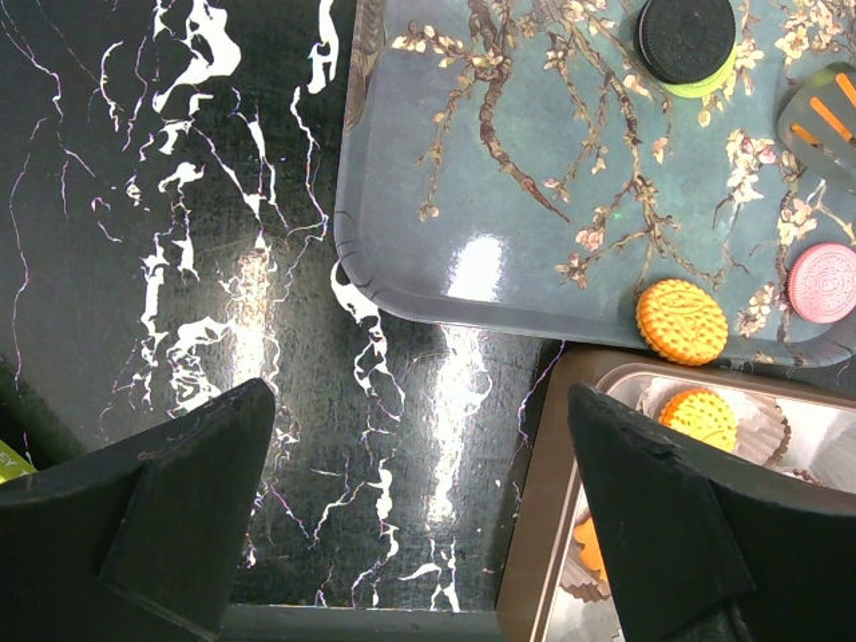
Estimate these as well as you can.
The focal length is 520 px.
Q: Is the round orange cookie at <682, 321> skinnier than 3.1 centimetres?
A: No.
Q: Is the round orange cookie to the right of the tray at <527, 183> or to the left of it, in the image?
A: right
Q: in the photo, does the tray at <527, 183> have to go down or up to get to the round orange cookie?
A: down
